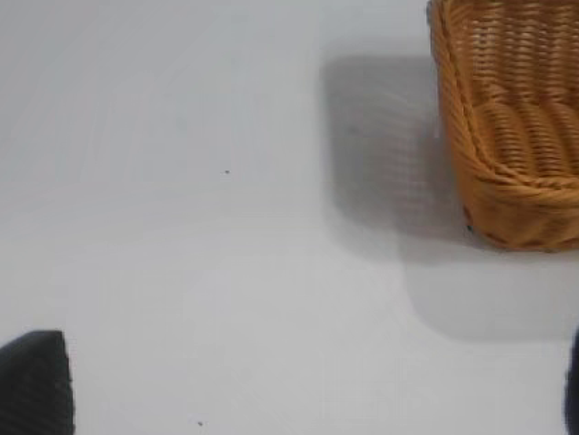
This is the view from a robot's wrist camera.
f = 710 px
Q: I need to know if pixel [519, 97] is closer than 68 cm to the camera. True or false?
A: True.
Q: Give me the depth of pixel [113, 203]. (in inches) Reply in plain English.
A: From the lens, pixel [113, 203] is about 18.6 in away.
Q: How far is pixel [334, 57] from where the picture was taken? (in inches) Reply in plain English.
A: Pixel [334, 57] has a depth from the camera of 22.4 in.
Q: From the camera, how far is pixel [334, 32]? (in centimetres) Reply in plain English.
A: Pixel [334, 32] has a depth from the camera of 58.8 cm.
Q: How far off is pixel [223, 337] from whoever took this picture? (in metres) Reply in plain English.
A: Looking through the camera, pixel [223, 337] is about 0.411 m away.
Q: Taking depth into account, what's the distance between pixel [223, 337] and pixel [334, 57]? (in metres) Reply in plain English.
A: The estimated distance from pixel [334, 57] to pixel [223, 337] is 0.264 m.
